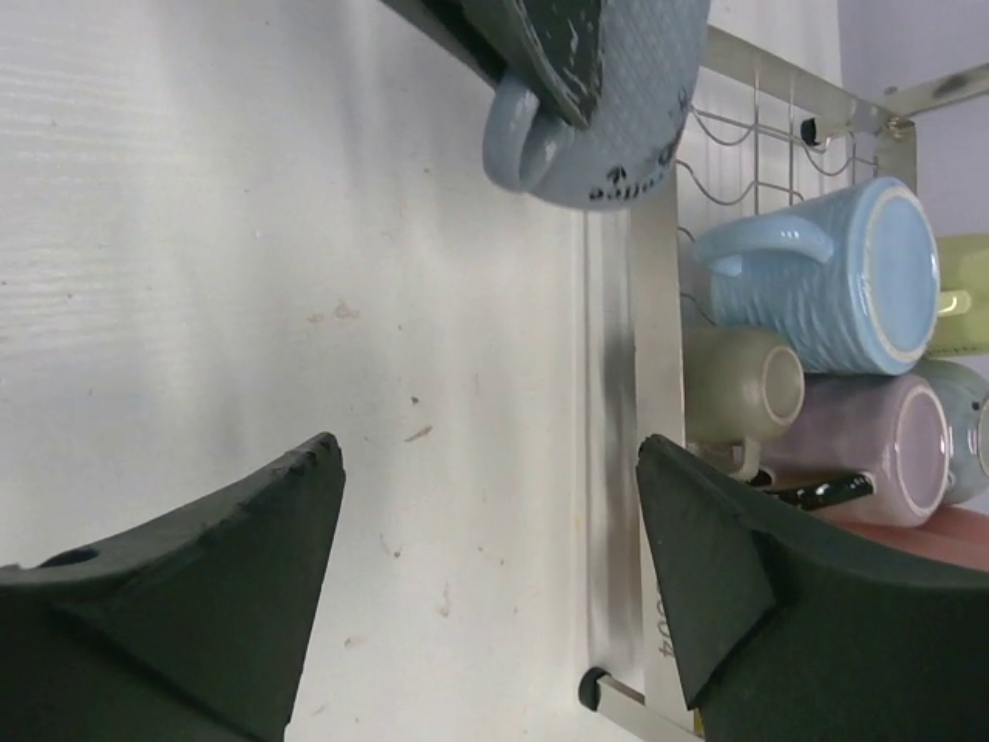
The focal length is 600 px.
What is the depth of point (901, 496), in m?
0.299
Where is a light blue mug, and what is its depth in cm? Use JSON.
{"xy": [832, 271], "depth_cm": 28.6}
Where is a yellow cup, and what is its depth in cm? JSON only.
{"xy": [963, 305], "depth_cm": 35.5}
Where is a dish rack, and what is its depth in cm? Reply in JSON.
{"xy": [778, 132], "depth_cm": 47.2}
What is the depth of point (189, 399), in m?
0.229
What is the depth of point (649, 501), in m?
0.141
